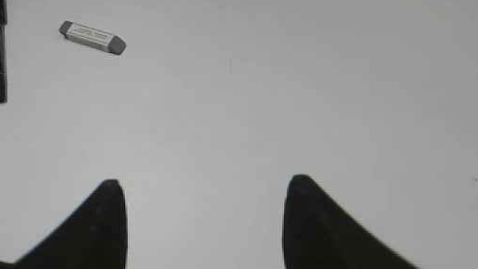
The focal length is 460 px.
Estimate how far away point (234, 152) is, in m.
0.39
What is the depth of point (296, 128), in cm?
40.3
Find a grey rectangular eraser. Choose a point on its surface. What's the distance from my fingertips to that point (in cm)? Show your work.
Where the fingertips would meet: pixel (207, 214), depth ≈ 12.1 cm
Grey rectangular eraser: pixel (101, 40), depth ≈ 44.6 cm
Forward = object depth - fingertip depth = 44.6 - 12.1 = 32.5 cm
Right of the fingertips ≈ -10.5 cm
Down from the fingertips ≈ -9.9 cm
Straight-line distance = √(forward² + right² + down²) = √(32.5² + (-10.5)² + (-9.9)²) = 35.6 cm
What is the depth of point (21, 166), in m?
0.39
